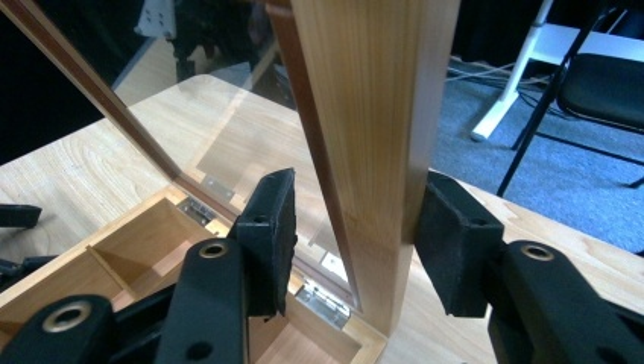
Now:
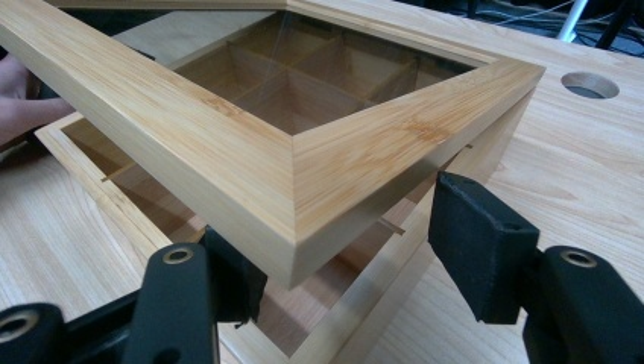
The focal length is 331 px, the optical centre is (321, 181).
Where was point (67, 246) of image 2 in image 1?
out of view
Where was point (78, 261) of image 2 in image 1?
out of view
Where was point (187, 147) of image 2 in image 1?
out of view
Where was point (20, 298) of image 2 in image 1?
out of view
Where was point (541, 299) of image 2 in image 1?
on the gripper
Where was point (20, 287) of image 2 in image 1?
out of view
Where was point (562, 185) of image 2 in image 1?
out of view
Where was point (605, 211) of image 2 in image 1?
out of view
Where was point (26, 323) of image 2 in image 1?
on the gripper
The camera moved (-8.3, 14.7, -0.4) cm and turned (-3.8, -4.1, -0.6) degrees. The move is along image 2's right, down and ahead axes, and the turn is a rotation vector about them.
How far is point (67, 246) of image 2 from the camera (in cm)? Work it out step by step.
Same point in image 1: out of view, so can't triangulate
Depth by eye ~ 23.8 cm
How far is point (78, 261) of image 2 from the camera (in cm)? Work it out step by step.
Same point in image 1: out of view, so can't triangulate
Depth by eye ~ 22.9 cm
